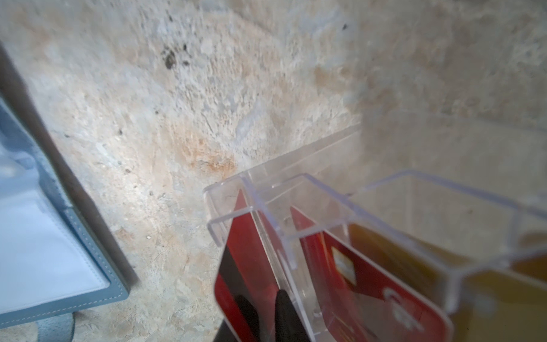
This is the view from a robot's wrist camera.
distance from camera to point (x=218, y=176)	3.9 inches.
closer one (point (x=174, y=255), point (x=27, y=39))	Point (x=27, y=39).
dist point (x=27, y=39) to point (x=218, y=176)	3.2 inches.
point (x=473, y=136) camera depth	4.8 inches.
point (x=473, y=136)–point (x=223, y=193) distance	5.5 inches.
